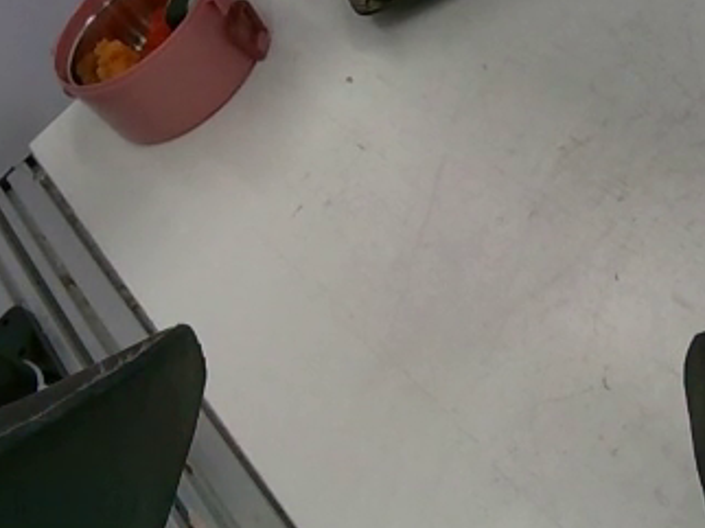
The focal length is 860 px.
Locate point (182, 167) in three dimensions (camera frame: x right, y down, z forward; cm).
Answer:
(-12.2, -7.1, 65.2)

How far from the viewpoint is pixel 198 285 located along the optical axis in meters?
0.576

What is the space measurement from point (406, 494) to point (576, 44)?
285 millimetres

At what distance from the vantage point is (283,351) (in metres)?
0.508

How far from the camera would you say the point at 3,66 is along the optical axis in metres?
0.787

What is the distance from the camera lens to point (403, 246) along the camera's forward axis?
1.645ft

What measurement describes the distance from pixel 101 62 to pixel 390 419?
0.409 metres

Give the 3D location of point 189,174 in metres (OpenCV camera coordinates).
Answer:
(-0.116, -0.065, 0.644)

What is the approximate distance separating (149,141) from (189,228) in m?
0.104

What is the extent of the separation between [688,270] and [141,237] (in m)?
0.390

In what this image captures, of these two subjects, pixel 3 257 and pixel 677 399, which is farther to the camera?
pixel 3 257

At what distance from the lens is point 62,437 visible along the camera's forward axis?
106mm

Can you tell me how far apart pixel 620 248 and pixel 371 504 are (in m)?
0.179

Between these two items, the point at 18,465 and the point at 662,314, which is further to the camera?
the point at 662,314

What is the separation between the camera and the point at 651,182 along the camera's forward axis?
43.4 cm

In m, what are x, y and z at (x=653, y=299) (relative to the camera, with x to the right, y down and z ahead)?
(0.146, 0.017, 0.401)

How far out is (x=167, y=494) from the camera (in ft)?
0.462

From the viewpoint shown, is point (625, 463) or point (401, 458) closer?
point (625, 463)

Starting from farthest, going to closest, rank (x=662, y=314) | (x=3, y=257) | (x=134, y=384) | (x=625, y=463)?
(x=3, y=257) → (x=662, y=314) → (x=625, y=463) → (x=134, y=384)

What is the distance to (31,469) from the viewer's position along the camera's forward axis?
10.0 centimetres

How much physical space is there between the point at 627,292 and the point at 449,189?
0.136m

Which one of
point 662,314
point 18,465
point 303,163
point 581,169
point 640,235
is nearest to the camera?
point 18,465

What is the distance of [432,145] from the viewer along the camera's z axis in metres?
0.532
